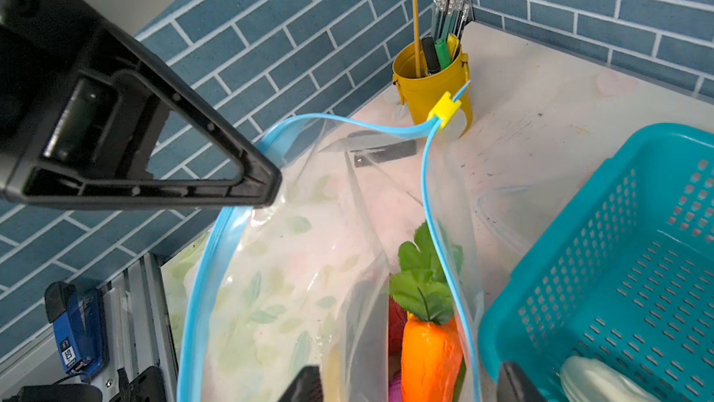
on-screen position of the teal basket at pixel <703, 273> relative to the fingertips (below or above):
above
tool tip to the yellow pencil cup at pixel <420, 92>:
40.6 cm
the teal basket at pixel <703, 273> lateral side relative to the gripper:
right
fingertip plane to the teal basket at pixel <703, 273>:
19.4 cm
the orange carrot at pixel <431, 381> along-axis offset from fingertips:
9.2 cm
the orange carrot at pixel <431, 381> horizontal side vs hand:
right
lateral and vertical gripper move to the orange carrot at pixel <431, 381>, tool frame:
right 2.1 cm; down 13.0 cm
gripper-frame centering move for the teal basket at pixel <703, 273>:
right 28.9 cm; down 13.1 cm
